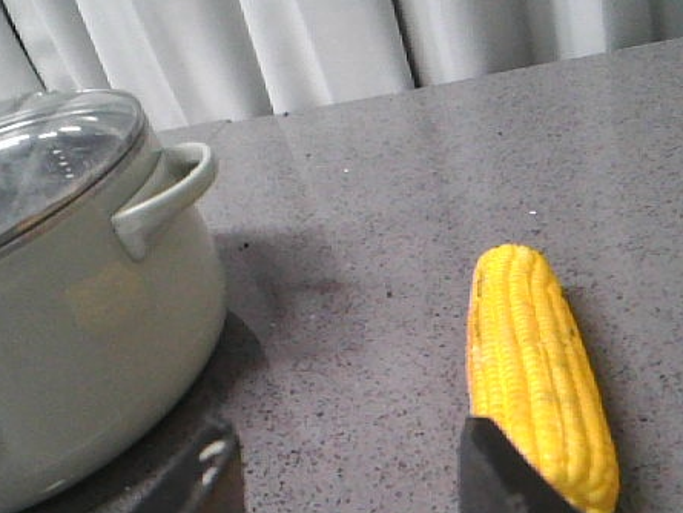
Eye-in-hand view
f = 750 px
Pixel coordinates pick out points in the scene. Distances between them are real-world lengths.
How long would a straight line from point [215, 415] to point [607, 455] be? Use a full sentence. The direct distance between point [215, 415] and point [607, 455] works out to 21.0 centimetres.
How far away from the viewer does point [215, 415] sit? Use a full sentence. Point [215, 415] is at a depth of 39.9 centimetres.
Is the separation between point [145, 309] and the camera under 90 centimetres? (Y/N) Y.
